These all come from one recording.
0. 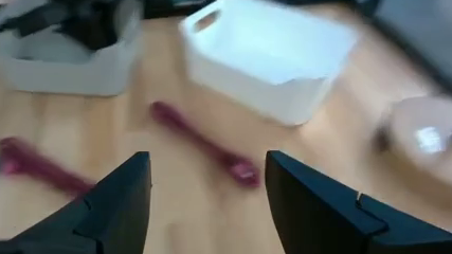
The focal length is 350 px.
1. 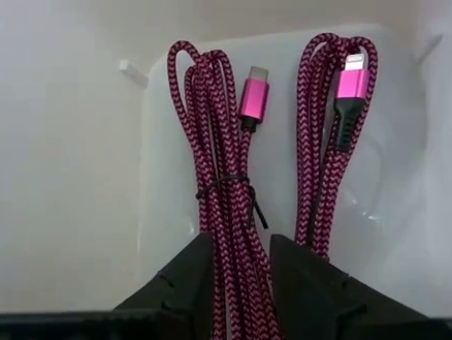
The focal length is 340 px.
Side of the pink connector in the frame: right.
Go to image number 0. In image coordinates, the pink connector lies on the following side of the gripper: left.
